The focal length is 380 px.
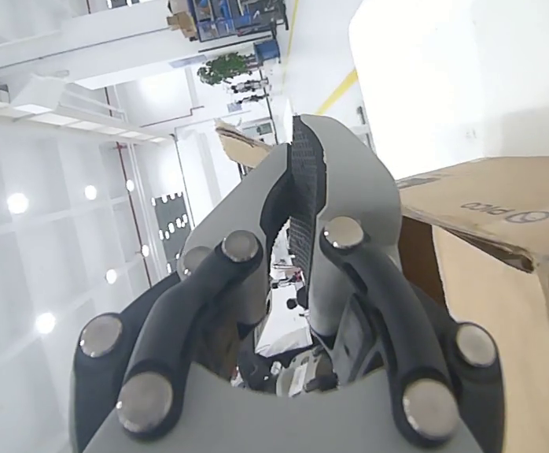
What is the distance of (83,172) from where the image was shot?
5950 millimetres

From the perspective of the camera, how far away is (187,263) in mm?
89

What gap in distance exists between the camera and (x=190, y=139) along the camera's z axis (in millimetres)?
7075

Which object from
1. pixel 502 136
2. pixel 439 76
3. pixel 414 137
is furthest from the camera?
pixel 414 137

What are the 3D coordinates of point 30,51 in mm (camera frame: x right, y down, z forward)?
(-3150, -2179, 4576)

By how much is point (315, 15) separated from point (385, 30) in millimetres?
3454

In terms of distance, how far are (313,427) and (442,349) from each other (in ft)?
0.09

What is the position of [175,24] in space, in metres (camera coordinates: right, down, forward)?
(-1.372, -2.655, 4.713)

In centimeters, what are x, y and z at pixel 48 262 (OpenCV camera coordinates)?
(-282.6, 44.5, 497.8)

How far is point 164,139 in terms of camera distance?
721.2 centimetres

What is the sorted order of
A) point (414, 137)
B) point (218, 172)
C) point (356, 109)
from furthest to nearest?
1. point (218, 172)
2. point (356, 109)
3. point (414, 137)

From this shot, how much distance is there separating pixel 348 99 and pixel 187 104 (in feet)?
14.29

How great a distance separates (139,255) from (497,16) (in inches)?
295.78

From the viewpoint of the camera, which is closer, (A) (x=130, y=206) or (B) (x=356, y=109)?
(B) (x=356, y=109)

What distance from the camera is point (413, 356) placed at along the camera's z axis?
0.07 metres

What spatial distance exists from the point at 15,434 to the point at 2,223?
6.920 ft

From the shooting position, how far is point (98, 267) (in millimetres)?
5985

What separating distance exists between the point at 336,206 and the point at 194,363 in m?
0.05

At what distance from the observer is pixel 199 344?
7.7cm

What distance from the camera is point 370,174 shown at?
3.77 inches

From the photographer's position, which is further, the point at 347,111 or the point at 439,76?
the point at 347,111

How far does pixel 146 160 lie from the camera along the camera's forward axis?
7.32 meters

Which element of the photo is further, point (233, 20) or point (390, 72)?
point (233, 20)
